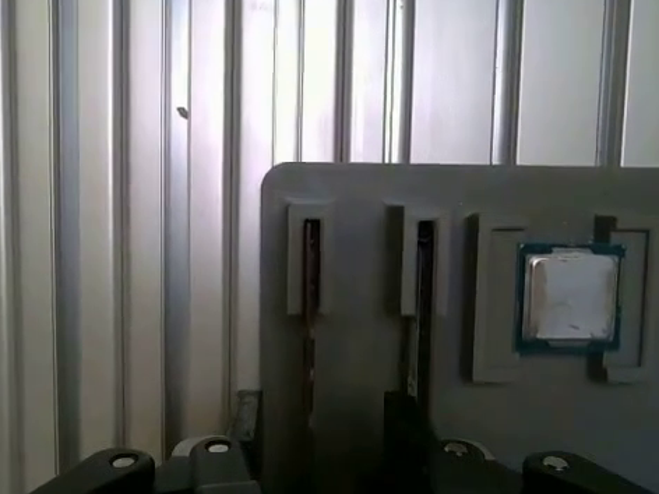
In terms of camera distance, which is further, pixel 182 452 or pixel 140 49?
pixel 140 49

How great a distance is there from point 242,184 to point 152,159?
0.033 m

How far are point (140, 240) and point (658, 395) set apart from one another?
19.7cm

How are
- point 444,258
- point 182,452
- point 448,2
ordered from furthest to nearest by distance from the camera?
1. point 448,2
2. point 444,258
3. point 182,452

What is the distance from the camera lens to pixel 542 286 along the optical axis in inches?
7.49

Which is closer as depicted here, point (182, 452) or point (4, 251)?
point (182, 452)

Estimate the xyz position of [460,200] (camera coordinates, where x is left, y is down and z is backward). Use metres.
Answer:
(-0.045, -0.016, -0.196)

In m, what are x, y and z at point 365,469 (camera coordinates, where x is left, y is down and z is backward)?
(-0.013, 0.081, -0.199)

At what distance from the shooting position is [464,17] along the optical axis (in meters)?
0.201

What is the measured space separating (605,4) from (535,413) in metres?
0.149

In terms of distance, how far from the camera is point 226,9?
0.193 meters

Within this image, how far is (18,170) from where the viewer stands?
0.622 feet

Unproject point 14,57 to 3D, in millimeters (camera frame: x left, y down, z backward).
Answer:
(112, -67, -187)

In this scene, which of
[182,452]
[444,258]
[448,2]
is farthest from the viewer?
[448,2]

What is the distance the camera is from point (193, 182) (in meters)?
0.196

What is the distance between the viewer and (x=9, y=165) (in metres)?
0.189

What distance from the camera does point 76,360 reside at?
19.6cm

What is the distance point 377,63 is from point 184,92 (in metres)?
0.069

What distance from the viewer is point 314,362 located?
19.5cm

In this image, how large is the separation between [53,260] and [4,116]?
0.177ft

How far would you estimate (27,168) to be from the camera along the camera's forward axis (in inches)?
7.48

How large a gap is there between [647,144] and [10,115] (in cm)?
23.1
